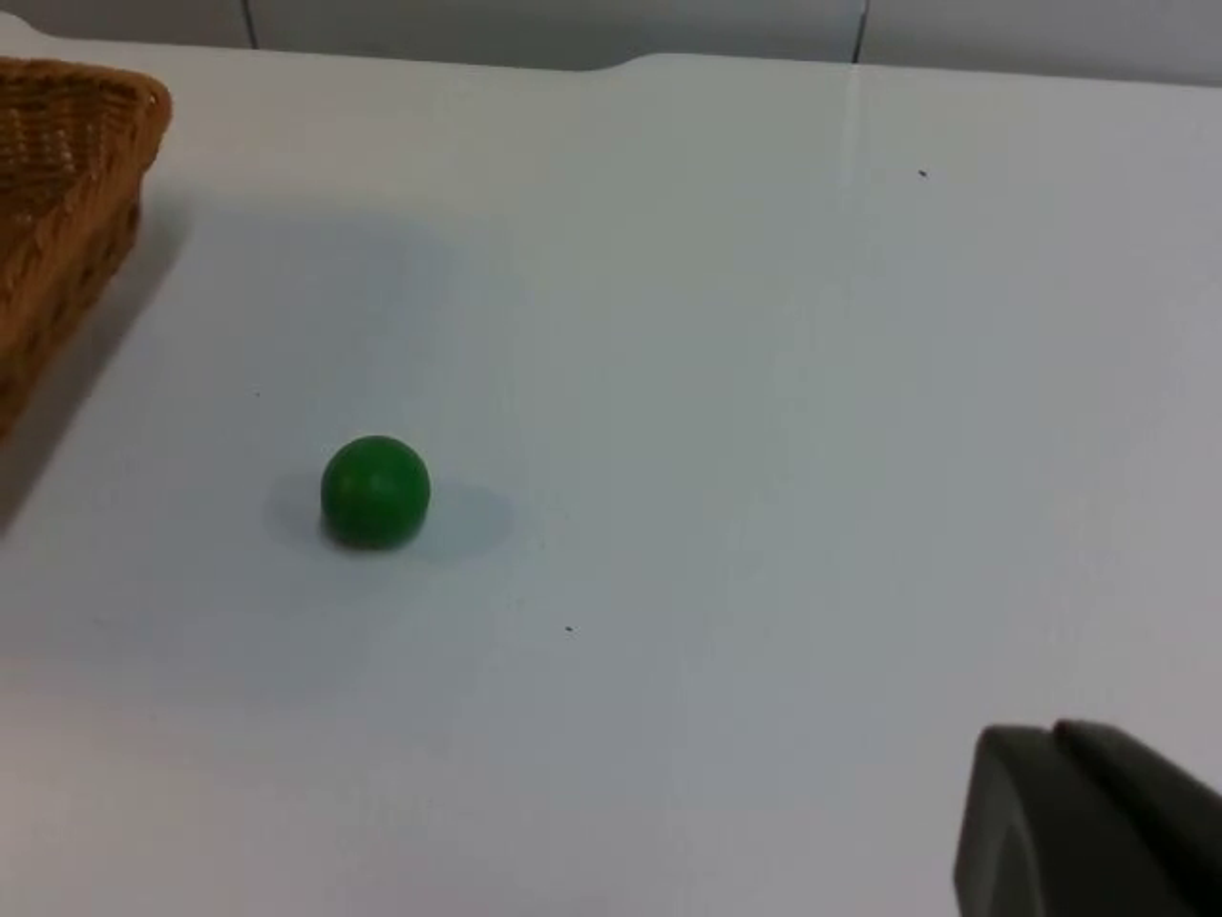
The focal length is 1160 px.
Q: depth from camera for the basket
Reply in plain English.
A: Roughly 22.3in.
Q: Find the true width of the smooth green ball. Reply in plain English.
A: I'd estimate 1.7in.
